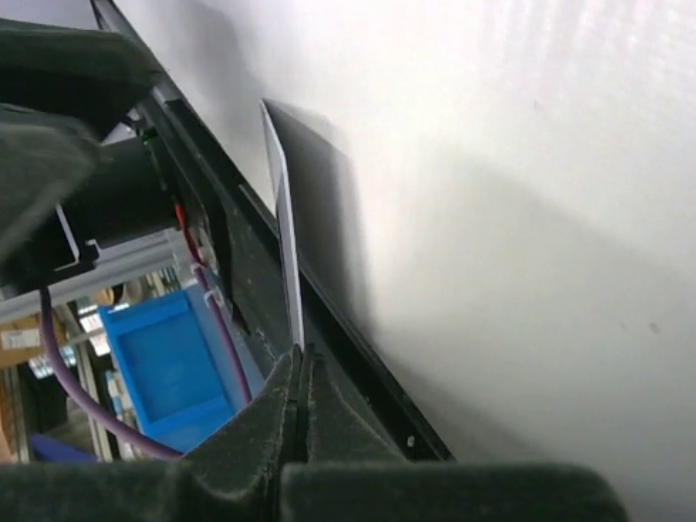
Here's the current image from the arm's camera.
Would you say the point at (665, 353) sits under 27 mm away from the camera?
no

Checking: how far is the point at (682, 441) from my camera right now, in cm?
That's 6.2 cm.

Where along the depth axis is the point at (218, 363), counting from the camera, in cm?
I'd say 71.2 cm.

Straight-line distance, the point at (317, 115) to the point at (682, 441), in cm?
Roughly 9.4 cm.

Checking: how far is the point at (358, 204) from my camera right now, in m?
0.122 m.

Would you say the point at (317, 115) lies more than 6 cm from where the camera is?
yes

